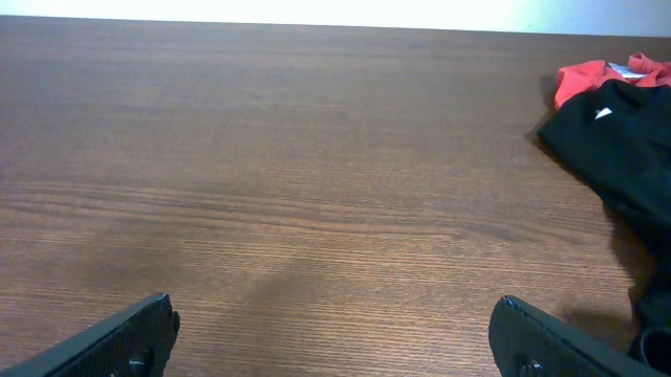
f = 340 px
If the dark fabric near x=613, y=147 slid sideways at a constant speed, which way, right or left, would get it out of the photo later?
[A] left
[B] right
A

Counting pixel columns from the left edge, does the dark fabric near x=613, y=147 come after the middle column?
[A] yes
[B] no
A

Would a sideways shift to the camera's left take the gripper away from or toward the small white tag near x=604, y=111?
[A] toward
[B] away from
B

